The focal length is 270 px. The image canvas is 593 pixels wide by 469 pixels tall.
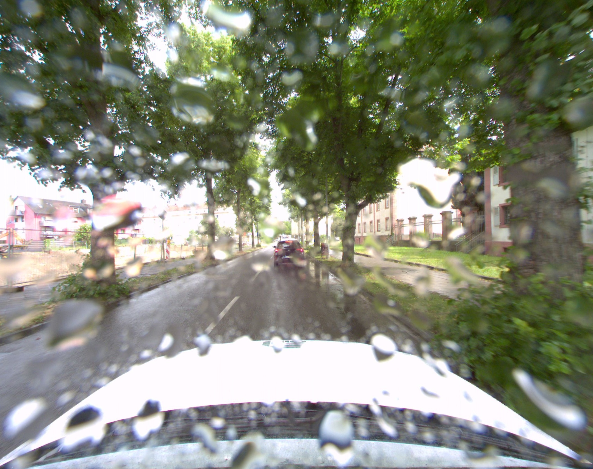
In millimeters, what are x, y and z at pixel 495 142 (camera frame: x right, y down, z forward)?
(2442, -1112, 3463)

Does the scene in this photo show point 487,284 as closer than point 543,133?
No

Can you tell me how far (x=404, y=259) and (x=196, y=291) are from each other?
12.2m

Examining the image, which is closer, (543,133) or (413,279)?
(543,133)

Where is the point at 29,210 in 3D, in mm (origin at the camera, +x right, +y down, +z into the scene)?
(-65987, -5971, 61913)

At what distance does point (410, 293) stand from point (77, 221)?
9076cm

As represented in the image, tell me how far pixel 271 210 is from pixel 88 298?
128 feet

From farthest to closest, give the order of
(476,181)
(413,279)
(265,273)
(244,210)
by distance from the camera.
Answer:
(244,210) → (476,181) → (265,273) → (413,279)

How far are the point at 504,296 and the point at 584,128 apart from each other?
190 cm

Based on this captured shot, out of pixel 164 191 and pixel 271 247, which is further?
pixel 164 191

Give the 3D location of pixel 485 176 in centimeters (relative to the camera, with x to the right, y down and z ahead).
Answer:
(1424, -432, 2119)

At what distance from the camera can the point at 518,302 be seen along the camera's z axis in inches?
117

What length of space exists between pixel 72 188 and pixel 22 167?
6.13 feet

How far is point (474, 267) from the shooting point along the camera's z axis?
129 inches

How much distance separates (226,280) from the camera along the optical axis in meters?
10.9

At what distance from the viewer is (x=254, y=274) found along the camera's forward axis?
12407mm

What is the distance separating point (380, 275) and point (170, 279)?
28.6 feet

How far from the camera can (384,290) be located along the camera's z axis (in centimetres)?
744

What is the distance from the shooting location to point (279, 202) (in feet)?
168

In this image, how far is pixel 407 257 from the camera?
17.7m

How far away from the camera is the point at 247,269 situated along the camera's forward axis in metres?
15.1

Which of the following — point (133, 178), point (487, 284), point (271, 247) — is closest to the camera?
point (487, 284)

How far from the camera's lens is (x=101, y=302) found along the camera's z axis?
673cm
